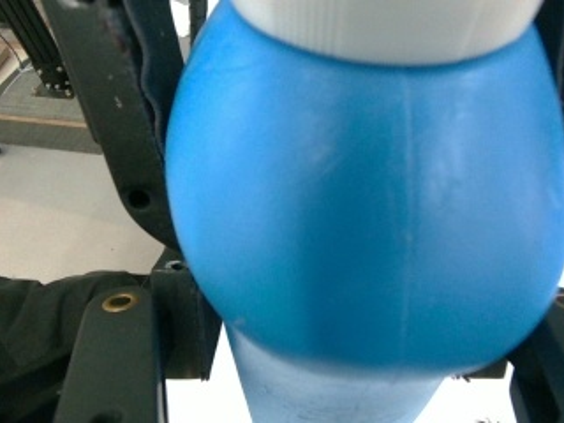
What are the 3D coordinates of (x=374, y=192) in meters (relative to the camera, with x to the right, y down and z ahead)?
(0.012, -0.002, 0.049)

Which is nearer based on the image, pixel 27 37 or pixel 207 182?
pixel 207 182

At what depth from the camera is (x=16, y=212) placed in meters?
1.194

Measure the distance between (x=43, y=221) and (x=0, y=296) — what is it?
91.1 centimetres

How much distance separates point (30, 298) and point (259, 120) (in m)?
0.423

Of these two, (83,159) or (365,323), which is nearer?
(365,323)

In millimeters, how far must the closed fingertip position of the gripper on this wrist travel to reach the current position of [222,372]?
182

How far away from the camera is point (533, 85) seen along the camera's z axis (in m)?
0.049

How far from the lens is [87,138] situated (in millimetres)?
1369

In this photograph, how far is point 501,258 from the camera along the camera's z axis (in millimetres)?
54

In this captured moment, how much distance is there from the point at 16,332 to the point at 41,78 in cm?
143.8

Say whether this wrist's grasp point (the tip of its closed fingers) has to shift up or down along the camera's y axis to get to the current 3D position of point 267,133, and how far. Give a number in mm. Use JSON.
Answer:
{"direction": "up", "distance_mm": 19}

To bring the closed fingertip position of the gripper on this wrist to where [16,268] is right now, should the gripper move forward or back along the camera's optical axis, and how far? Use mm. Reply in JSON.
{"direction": "forward", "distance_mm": 974}

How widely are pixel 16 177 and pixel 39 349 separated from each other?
3.812ft

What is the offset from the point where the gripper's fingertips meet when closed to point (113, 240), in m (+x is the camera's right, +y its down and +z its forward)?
(-0.502, 0.077, 1.009)

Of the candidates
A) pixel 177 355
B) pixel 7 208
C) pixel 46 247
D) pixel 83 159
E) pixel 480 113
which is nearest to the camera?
pixel 480 113

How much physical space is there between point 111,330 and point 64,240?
48.26 inches

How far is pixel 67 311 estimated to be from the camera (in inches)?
14.70

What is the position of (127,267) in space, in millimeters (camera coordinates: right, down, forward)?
(-431, 155, 1072)

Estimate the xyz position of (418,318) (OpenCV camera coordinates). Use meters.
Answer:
(0.020, 0.016, 0.056)

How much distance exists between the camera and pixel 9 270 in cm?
108.4

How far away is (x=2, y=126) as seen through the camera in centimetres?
142.2

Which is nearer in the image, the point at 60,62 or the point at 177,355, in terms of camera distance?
the point at 177,355

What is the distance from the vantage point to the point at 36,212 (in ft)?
3.907

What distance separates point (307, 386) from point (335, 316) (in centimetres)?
2.4

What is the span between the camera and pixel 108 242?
1.119 meters

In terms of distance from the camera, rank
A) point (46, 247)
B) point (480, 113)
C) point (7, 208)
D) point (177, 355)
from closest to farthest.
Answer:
1. point (480, 113)
2. point (177, 355)
3. point (46, 247)
4. point (7, 208)
